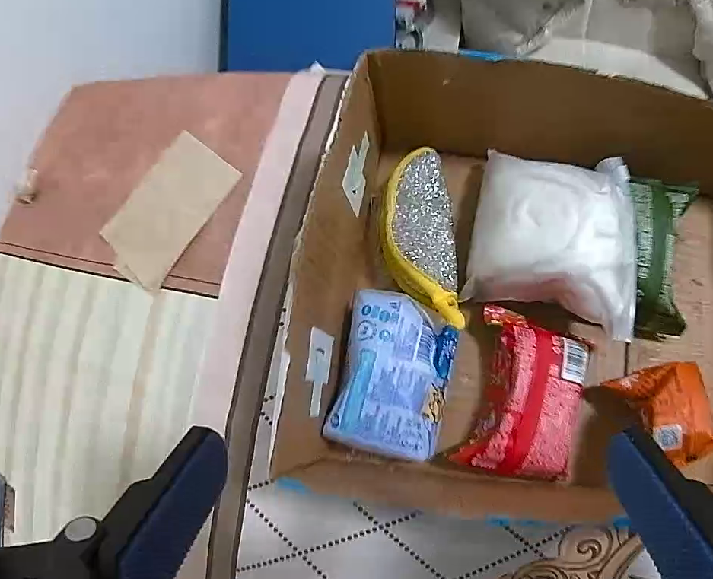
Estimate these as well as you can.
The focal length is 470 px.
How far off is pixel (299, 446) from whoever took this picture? The distance from the camera to pixel (299, 446) is 238mm.
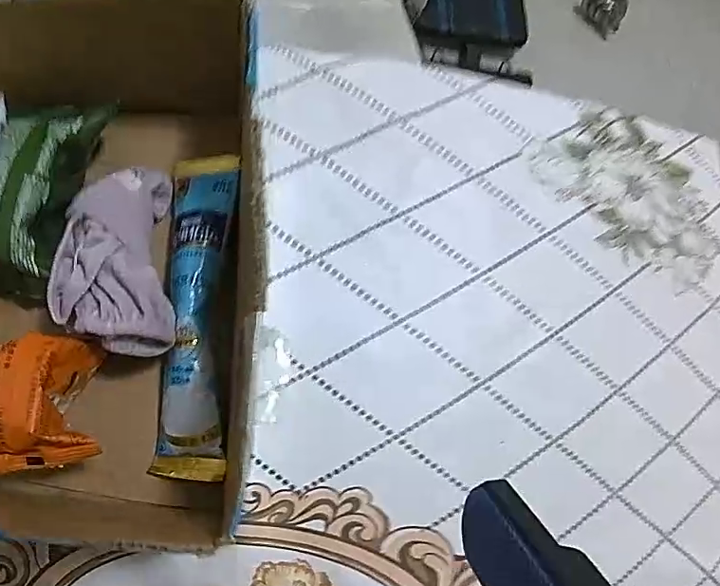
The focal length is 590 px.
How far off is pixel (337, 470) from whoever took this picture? The distance from the camera to pixel (337, 470) is 313mm.
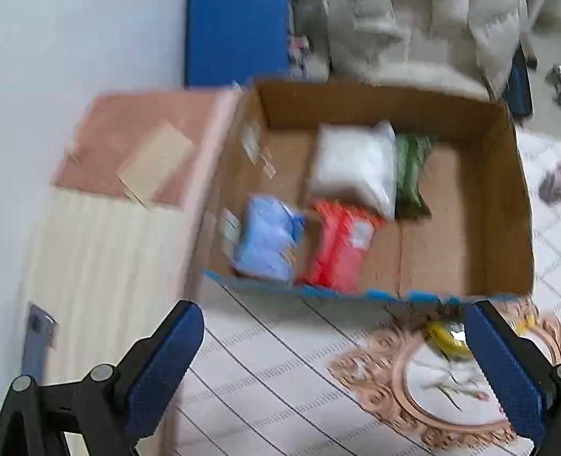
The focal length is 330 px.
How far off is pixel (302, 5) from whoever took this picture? The distance from the camera to pixel (302, 5) is 839mm.
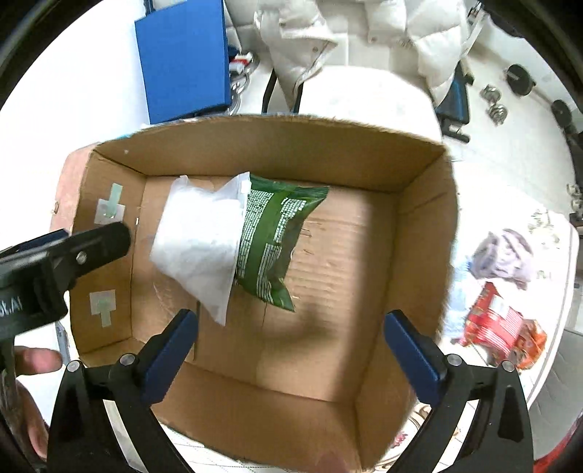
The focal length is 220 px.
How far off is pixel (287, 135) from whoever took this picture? The distance from the camera to pixel (287, 135) is 137mm.
